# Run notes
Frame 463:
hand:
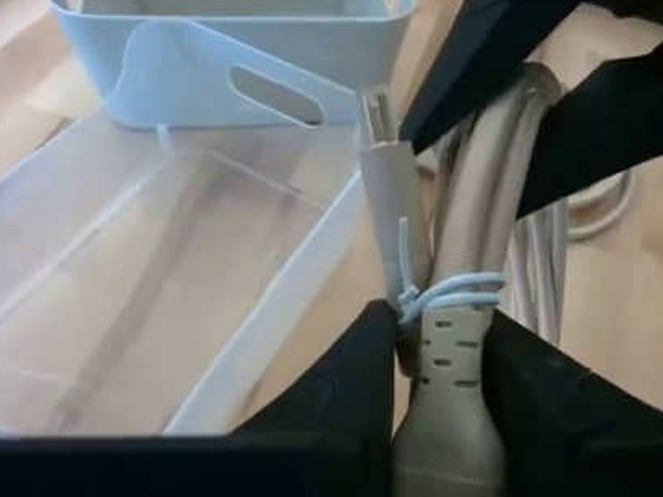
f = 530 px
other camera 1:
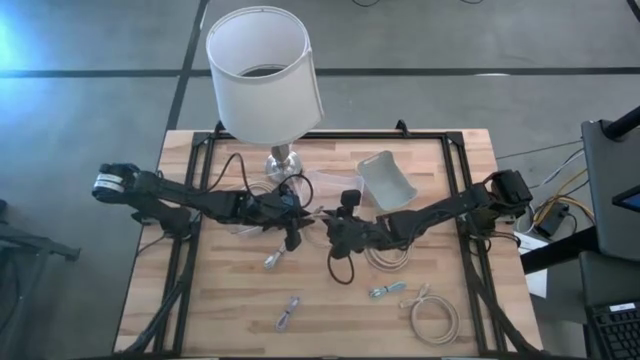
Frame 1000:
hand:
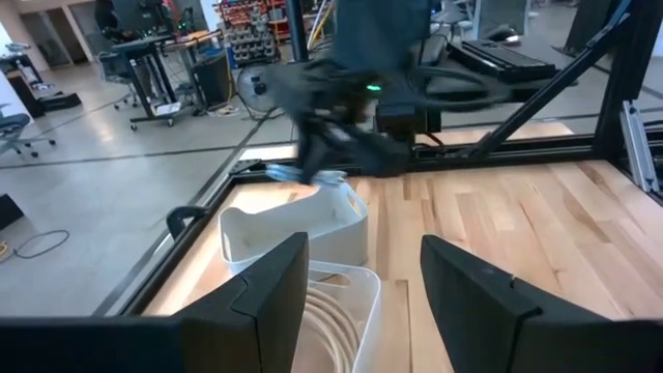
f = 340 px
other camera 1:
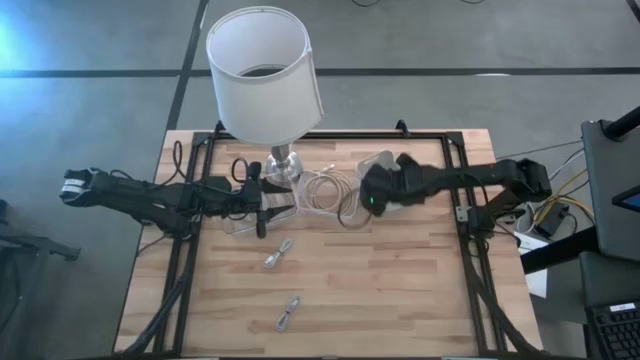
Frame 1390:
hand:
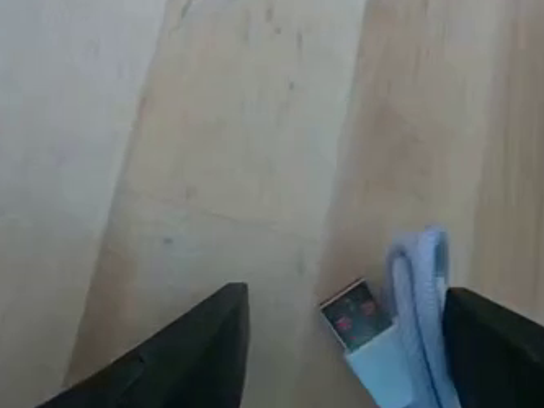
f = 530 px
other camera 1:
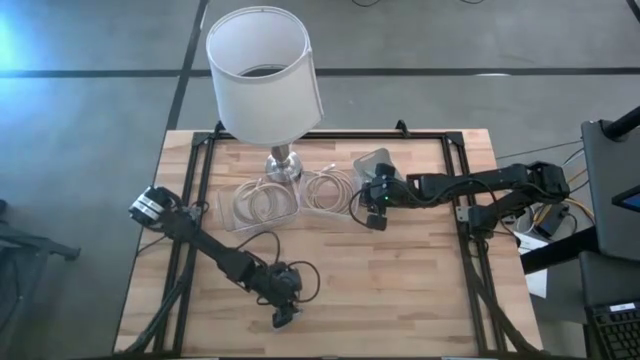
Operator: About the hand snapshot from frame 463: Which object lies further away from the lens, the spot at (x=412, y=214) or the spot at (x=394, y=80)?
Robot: spot at (x=394, y=80)
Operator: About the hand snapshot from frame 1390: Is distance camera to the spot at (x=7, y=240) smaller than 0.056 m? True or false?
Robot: false
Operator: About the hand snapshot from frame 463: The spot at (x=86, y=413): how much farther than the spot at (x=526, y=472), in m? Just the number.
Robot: 0.169
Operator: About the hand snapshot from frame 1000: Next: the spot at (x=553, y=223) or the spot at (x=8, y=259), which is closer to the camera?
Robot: spot at (x=553, y=223)
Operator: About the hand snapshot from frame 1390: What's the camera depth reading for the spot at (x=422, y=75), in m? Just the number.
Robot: 0.132
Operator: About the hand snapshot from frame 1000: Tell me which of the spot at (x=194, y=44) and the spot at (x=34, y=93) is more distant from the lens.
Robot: spot at (x=34, y=93)
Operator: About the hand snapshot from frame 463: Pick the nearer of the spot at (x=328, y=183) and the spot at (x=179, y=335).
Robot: spot at (x=179, y=335)
